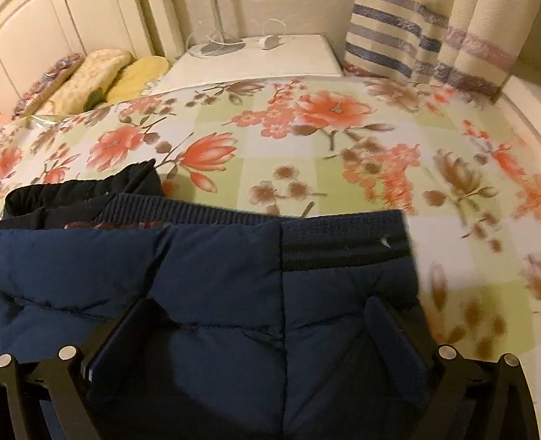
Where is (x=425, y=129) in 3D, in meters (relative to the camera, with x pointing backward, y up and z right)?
(-0.224, 0.093, 0.159)

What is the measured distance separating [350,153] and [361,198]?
47mm

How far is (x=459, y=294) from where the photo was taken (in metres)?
0.133

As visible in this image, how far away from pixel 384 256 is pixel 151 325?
0.112 meters

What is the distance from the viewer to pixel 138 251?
0.365 ft

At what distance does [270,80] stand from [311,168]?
0.522 feet

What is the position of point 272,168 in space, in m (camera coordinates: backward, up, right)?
(-0.201, 0.039, 0.002)

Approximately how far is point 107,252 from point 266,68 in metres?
0.658

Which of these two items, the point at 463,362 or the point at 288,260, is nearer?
the point at 463,362

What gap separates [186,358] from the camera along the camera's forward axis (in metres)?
0.097

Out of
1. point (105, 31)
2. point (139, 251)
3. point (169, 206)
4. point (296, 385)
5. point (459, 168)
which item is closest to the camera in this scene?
point (296, 385)

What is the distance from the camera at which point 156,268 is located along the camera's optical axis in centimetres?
11.2

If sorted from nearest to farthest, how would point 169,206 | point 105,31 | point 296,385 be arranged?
1. point 296,385
2. point 169,206
3. point 105,31

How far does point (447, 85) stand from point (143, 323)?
0.413m

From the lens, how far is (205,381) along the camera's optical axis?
0.090 m

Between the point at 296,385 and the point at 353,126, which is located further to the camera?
the point at 353,126

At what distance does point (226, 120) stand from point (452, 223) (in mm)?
222

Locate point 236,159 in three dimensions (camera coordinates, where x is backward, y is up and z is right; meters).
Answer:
(-0.210, 0.050, -0.028)

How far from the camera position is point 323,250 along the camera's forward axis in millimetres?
116

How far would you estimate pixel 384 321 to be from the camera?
0.299 ft

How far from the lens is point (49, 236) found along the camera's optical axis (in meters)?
0.112

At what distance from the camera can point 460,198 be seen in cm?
17.4

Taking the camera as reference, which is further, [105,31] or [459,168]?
[105,31]
